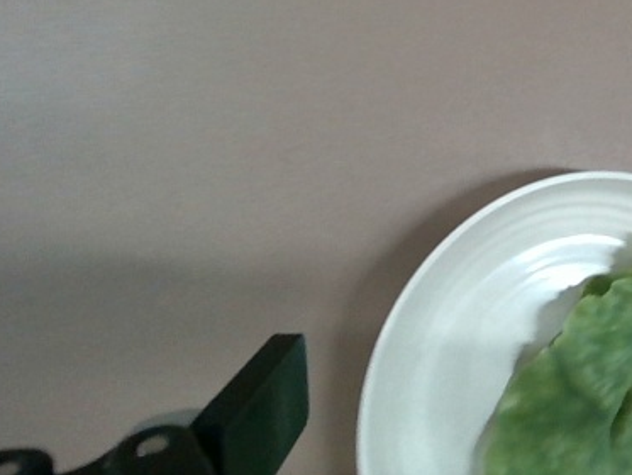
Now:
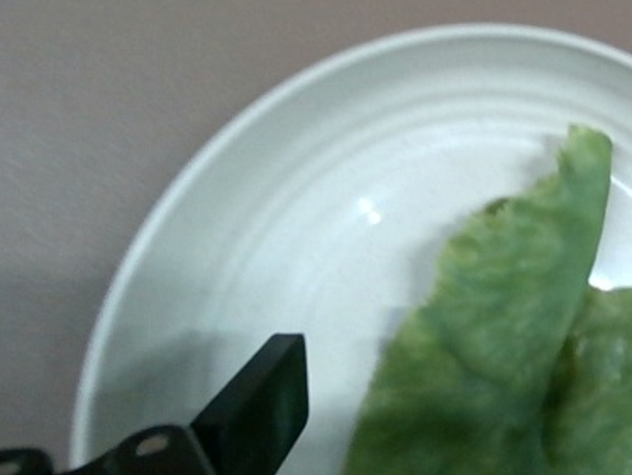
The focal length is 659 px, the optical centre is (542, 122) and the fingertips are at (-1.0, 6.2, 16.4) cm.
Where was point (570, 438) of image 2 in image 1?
[623, 433]
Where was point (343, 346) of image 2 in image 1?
[491, 365]
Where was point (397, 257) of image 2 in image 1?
[529, 310]
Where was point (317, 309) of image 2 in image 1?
[480, 342]
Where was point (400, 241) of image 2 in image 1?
[533, 300]
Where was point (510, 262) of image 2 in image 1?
[607, 326]
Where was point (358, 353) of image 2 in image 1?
[500, 370]
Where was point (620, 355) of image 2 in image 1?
out of view
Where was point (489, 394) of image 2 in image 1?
[581, 404]
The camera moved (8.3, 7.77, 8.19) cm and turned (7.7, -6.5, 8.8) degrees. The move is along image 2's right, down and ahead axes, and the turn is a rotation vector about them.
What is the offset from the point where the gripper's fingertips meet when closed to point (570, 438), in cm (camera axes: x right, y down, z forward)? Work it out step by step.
Same point in image 1: (623, 433)
Lens distortion: small
Without the rotation = (623, 433) rotated by (-7.7, 6.5, -8.8) degrees = (769, 535)
Disparity in x = 769 - 570 = 199 px
Pixels from centre = 769 - 542 = 227 px
Depth = (focal length * move right - pixels from centre * move ahead) / disparity = (659 * 8.3 - 227 * 8.19) / 199 = (5469.7 - 1859.13) / 199 = 3610.57 / 199 = 18.1 cm
Right of the camera = (x - centre x) * depth / focal length = (570 - 542) * 18.1 / 659 = 0.8 cm
Down from the camera = (y - centre y) * depth / focal length = (438 - 122) * 18.1 / 659 = 8.7 cm
From the fingertips = (right, down, depth) - fingertips = (0.8, 8.7, 18.1) - (-1.0, 6.2, 16.4) = (1.8, 2.5, 1.7) cm
Would closing now pinch that exact spot? no
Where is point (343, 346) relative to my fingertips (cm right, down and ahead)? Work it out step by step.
Same point in image 1: (491, 365)
Lens distortion: small
Without the rotation = (491, 365) rotated by (-7.7, 6.5, -8.8) degrees = (612, 471)
Disparity in x = 612 - 343 = 269 px
Pixels from centre = 612 - 542 = 70 px
Depth = (focal length * move right - pixels from centre * move ahead) / disparity = (659 * 8.3 - 70 * 8.19) / 269 = (5469.7 - 573.3) / 269 = 4896.4 / 269 = 18.2 cm
Right of the camera = (x - centre x) * depth / focal length = (343 - 542) * 18.2 / 659 = -5.5 cm
Down from the camera = (y - centre y) * depth / focal length = (346 - 122) * 18.2 / 659 = 6.2 cm
From the fingertips = (right, down, depth) - fingertips = (-5.5, 6.2, 18.2) - (-1.0, 6.2, 16.4) = (-4.5, 0.0, 1.8) cm
Would closing now pinch that exact spot? no
